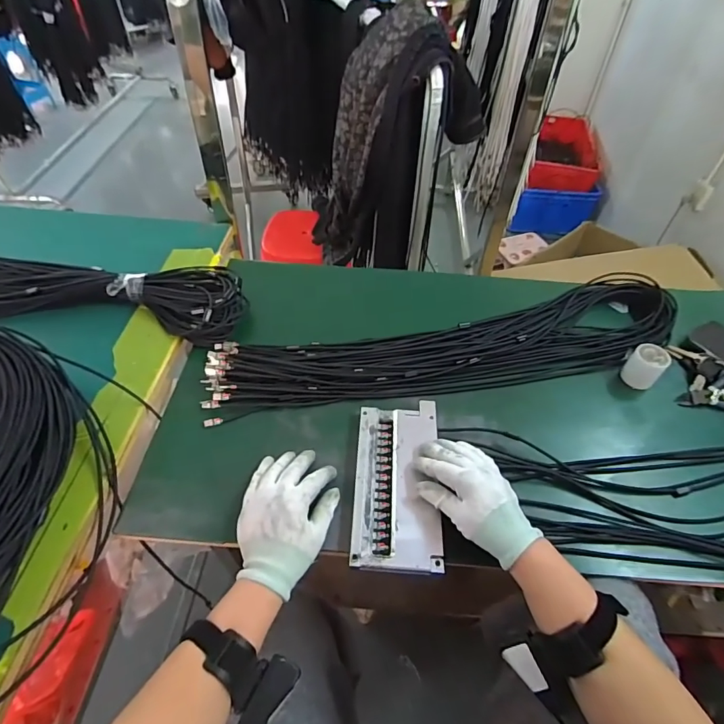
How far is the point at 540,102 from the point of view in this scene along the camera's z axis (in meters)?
0.973

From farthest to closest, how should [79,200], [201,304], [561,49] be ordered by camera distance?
[79,200] → [561,49] → [201,304]

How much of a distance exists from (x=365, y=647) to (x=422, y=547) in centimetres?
79.7

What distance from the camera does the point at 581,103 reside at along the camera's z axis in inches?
87.06

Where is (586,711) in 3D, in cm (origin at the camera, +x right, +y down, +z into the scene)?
(20.0, 31.1, 39.5)

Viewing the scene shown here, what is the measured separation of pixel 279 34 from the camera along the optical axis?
122.6cm

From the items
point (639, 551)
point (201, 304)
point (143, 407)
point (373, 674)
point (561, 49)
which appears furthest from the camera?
point (373, 674)

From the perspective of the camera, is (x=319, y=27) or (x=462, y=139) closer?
(x=462, y=139)

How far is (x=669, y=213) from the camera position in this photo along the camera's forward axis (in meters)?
1.617

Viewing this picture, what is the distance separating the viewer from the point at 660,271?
140.0 centimetres

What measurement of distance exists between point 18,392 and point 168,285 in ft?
0.853

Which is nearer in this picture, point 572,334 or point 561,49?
point 572,334

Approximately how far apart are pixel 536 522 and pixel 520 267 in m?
1.361

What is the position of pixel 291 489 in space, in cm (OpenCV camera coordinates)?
(-7.7, 14.1, 48.9)

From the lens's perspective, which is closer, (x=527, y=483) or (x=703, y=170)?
(x=527, y=483)

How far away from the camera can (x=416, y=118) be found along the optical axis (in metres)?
0.907

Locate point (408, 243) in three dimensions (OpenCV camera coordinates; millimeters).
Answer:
(118, -302, 1127)

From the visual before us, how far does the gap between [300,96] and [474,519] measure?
172.1 centimetres

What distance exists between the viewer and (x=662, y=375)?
2.122 ft

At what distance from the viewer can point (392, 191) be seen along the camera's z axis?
3.500ft

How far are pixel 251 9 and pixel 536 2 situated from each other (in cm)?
69.9

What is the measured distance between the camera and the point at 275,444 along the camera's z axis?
0.572 meters

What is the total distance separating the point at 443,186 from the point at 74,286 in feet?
6.086
